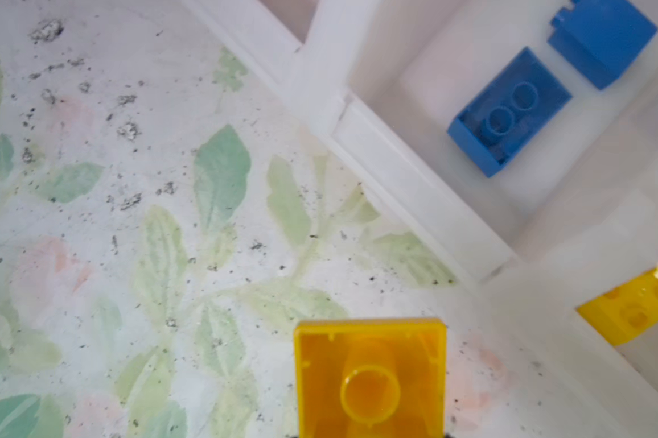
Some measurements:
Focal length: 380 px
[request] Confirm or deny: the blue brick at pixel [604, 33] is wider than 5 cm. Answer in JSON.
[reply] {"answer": false}
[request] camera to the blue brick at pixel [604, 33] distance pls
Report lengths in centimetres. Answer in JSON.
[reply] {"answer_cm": 18.7}
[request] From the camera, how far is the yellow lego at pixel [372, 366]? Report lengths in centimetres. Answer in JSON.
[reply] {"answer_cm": 7.9}
